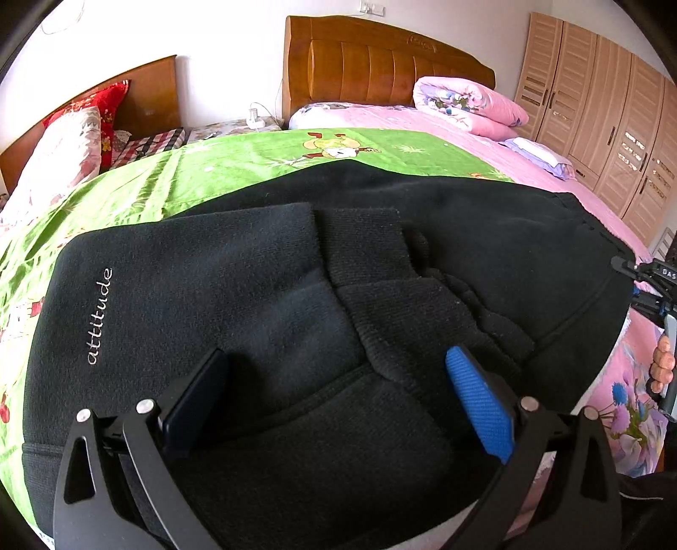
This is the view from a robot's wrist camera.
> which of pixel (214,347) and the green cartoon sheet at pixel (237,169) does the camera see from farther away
green cartoon sheet at pixel (237,169)
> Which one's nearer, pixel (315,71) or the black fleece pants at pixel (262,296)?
black fleece pants at pixel (262,296)
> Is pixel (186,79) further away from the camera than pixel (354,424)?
yes
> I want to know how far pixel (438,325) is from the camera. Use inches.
4.7
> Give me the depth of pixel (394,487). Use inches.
2.7
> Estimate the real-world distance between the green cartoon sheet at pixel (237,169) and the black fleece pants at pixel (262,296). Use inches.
9.9
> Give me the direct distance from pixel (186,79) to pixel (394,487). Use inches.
66.9
